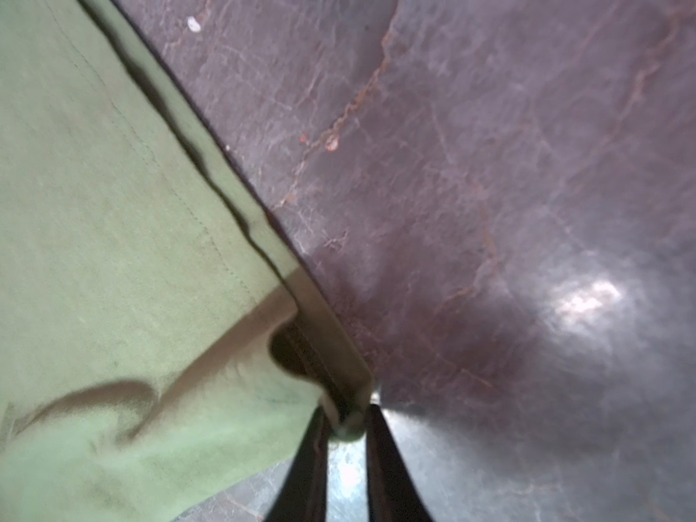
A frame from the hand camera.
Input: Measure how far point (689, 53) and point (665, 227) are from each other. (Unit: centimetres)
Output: ~3.4 cm
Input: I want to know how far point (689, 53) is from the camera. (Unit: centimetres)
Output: Roughly 6.1 cm from the viewpoint.
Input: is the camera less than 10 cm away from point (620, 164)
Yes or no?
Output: Yes
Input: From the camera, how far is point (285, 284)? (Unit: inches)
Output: Roughly 4.2 in.
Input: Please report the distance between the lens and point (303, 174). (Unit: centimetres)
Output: Estimated at 9.6 cm.
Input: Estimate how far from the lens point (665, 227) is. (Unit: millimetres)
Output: About 68 mm.
